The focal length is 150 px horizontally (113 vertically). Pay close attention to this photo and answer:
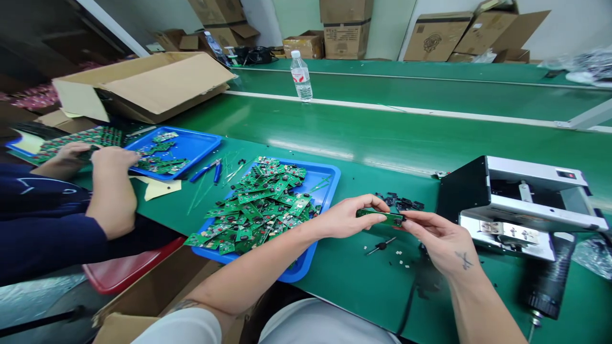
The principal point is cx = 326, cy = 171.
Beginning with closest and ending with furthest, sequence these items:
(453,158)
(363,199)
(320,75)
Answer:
1. (363,199)
2. (453,158)
3. (320,75)

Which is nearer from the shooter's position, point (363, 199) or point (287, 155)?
point (363, 199)

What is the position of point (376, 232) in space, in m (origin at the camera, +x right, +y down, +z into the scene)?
(0.112, 0.179, 0.334)

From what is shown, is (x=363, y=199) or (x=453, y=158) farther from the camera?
(x=453, y=158)

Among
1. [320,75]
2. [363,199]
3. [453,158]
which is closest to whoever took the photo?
[363,199]

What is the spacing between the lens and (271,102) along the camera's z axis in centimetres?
81.4

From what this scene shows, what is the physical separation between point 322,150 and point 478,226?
438mm

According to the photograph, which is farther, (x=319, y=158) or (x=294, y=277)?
(x=319, y=158)

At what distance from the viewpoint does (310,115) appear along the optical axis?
26.43 inches

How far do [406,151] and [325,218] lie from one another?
40.9 cm

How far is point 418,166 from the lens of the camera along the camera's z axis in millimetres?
451

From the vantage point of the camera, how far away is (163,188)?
1.528 ft

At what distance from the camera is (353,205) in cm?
25.0

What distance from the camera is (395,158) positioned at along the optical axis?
474mm

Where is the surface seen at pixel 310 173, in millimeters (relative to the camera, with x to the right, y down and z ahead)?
(-46, 8, 442)

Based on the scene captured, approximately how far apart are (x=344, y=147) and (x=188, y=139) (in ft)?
2.040

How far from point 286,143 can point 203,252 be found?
439 mm

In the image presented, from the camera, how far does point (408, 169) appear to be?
44.3cm

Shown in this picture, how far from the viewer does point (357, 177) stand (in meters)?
0.432

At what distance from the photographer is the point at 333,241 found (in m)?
0.325

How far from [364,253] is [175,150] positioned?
2.549 feet

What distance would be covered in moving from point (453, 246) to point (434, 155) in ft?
1.230

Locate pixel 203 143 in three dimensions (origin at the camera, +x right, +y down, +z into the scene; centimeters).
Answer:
(-46.9, -14.5, 57.1)
